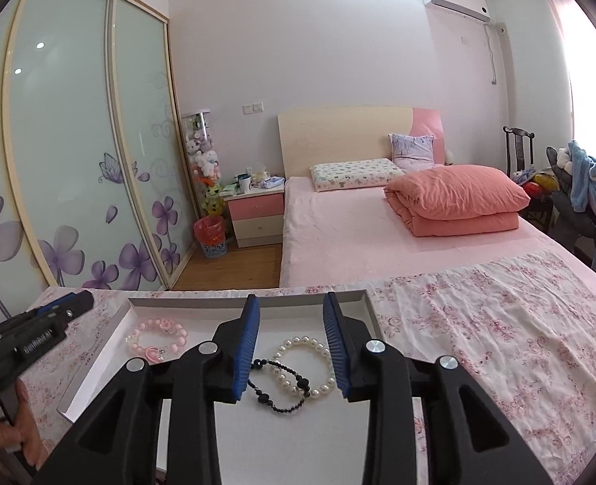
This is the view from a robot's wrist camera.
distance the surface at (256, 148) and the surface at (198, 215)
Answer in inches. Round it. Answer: 33 inches
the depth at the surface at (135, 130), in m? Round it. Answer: 1.24 metres
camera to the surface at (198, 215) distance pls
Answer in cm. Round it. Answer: 221 centimetres
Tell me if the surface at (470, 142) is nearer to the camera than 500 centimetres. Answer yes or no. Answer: yes
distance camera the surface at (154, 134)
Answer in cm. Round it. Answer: 148 centimetres
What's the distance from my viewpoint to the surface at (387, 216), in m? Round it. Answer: 1.23 metres
